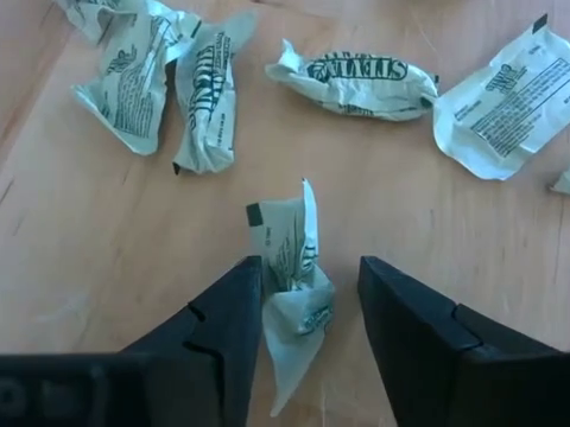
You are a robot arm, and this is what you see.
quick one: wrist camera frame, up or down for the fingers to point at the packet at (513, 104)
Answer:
up
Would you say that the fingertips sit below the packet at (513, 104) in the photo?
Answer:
yes
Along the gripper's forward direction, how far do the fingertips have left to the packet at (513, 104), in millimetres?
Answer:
30 millimetres
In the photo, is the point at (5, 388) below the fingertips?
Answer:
yes
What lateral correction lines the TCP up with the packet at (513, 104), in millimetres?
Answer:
right: 62 millimetres
